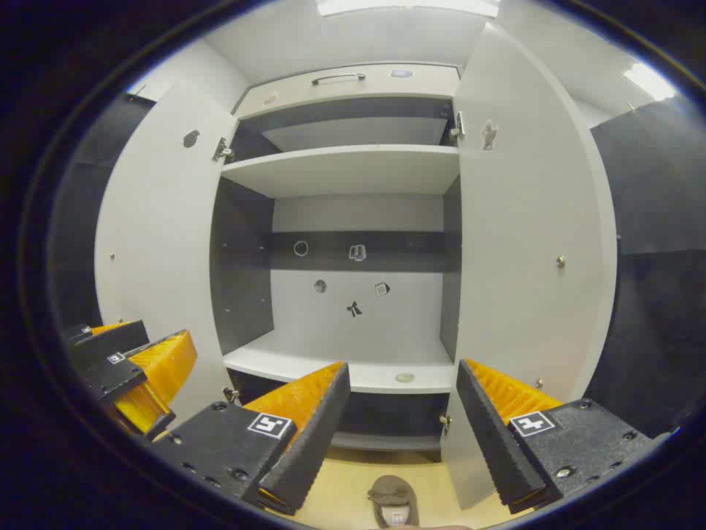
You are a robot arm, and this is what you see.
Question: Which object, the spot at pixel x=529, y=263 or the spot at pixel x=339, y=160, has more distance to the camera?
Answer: the spot at pixel x=339, y=160

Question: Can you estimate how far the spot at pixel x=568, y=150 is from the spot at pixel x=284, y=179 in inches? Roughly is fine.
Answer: 21 inches

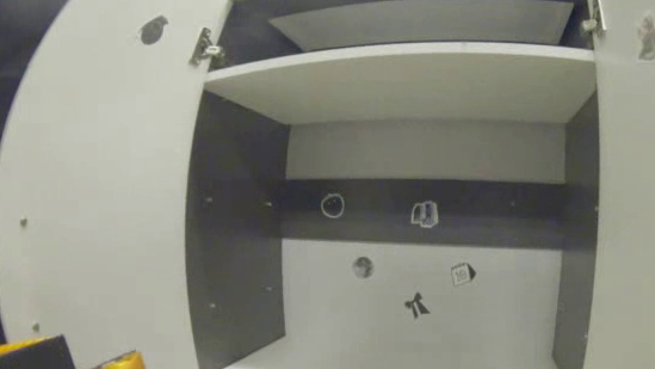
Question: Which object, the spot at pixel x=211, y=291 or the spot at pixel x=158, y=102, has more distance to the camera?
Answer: the spot at pixel x=211, y=291

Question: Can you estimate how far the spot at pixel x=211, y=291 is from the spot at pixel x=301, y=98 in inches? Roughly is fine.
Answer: 13 inches

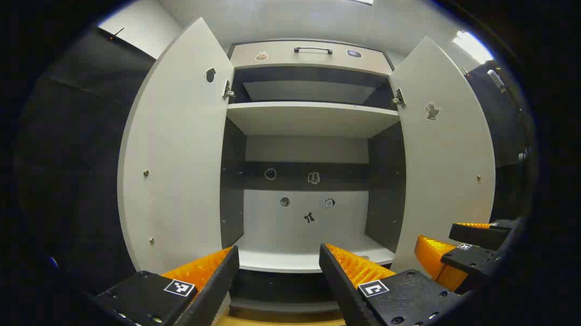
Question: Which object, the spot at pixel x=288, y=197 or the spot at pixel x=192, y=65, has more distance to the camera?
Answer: the spot at pixel x=288, y=197

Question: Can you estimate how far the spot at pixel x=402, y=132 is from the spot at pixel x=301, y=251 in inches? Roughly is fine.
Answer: 17 inches

